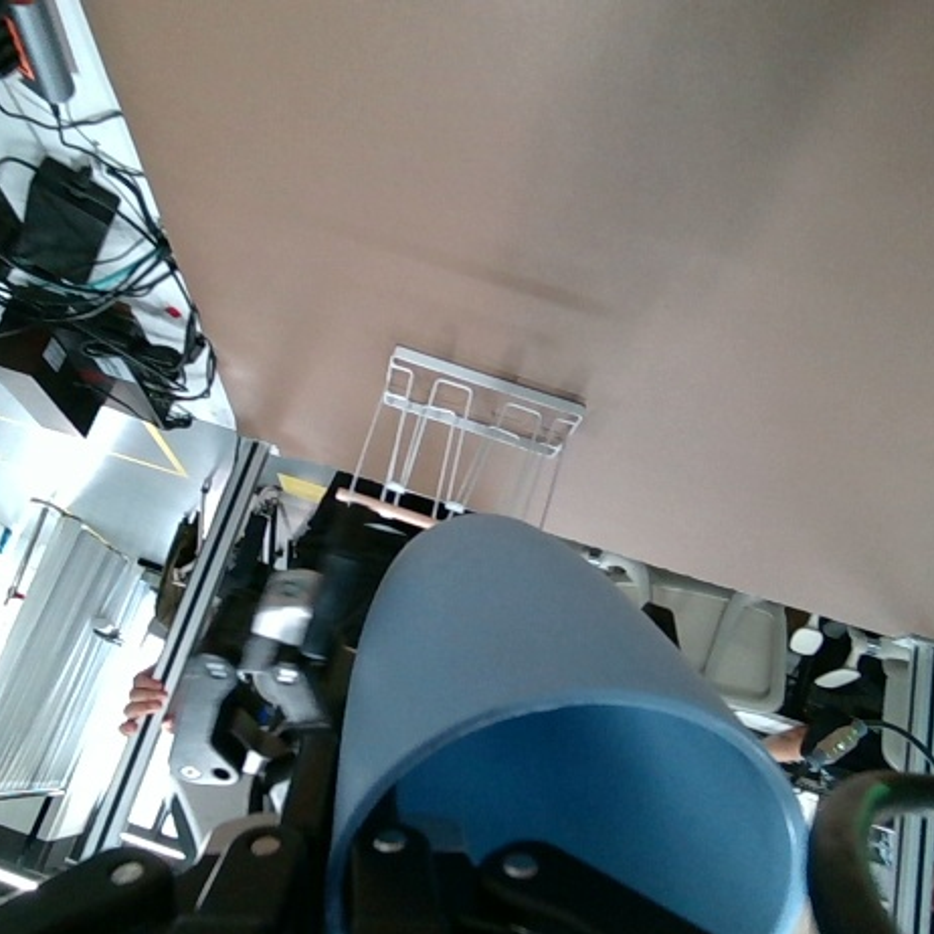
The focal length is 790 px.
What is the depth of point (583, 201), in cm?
59.3
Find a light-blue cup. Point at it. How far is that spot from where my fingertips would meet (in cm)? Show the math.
Where the fingertips would meet: pixel (349, 773), depth ≈ 16.4 cm
Light-blue cup: pixel (524, 708), depth ≈ 11.5 cm
Forward = object depth − fingertip depth = 11.5 − 16.4 = -4.9 cm
Right of the fingertips ≈ 2.9 cm
Down from the fingertips ≈ -2.7 cm
Distance = √(forward² + right² + down²) = √((-4.9)² + 2.9² + (-2.7)²) = 6.3 cm
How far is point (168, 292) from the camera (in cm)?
93.5
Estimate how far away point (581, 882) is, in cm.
10.4
